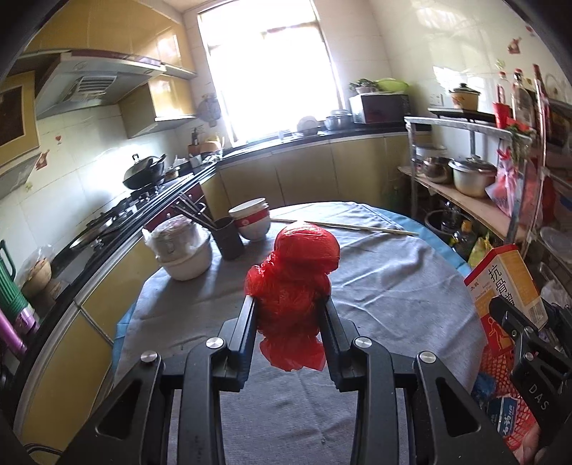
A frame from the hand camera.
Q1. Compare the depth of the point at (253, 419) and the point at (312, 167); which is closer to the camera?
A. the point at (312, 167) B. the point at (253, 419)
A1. B

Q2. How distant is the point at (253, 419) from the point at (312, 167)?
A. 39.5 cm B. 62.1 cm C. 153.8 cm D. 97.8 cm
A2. C

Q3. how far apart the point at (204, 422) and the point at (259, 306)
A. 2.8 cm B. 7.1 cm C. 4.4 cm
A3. B

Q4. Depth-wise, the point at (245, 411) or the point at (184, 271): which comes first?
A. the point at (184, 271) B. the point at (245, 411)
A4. B

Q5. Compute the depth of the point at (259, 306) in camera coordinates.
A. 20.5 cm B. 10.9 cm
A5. B

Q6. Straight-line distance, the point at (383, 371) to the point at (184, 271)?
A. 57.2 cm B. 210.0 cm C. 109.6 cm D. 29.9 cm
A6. A

